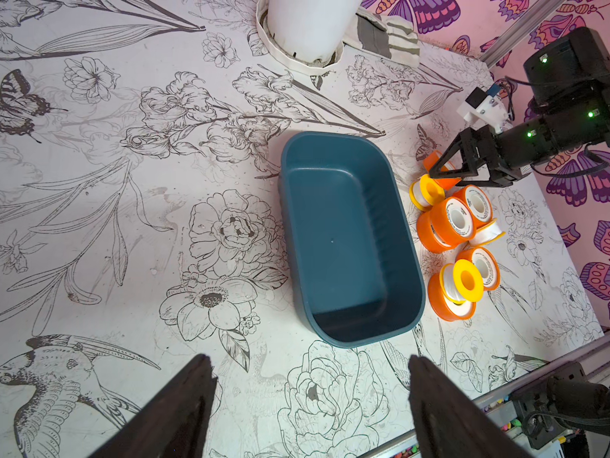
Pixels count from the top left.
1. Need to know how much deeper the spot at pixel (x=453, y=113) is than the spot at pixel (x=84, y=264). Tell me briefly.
Around 0.308 meters, I think.
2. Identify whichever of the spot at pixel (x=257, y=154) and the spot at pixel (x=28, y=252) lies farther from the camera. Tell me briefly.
That's the spot at pixel (x=257, y=154).
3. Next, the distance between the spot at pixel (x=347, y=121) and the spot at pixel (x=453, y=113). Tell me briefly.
Roughly 0.300 meters in a straight line.
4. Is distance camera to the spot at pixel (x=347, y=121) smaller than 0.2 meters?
Nope.
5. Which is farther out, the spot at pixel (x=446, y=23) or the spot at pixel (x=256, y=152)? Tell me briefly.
Looks like the spot at pixel (x=446, y=23).
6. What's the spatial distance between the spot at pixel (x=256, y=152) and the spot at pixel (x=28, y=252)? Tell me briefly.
approx 0.257 meters
